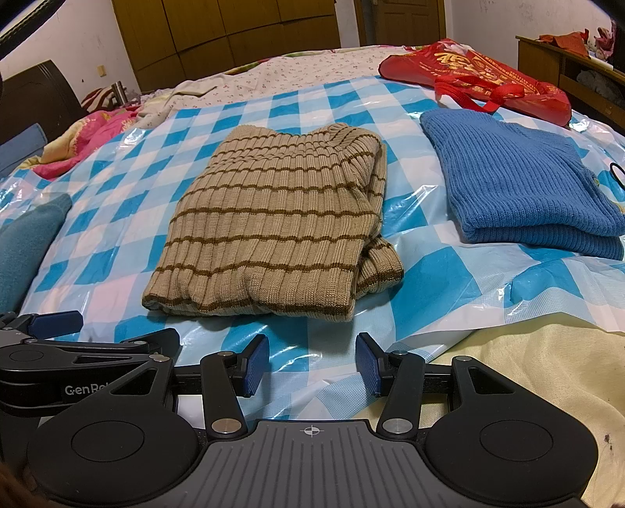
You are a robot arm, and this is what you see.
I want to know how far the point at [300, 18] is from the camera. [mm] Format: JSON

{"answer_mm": 1582}

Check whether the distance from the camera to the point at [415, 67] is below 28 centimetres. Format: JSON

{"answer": false}

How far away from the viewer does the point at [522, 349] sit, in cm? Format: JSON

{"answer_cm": 9.6}

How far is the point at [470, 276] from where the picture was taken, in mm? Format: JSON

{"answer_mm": 148}

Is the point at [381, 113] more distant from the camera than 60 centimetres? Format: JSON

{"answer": false}

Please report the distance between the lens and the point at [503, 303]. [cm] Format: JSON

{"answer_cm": 12.3}

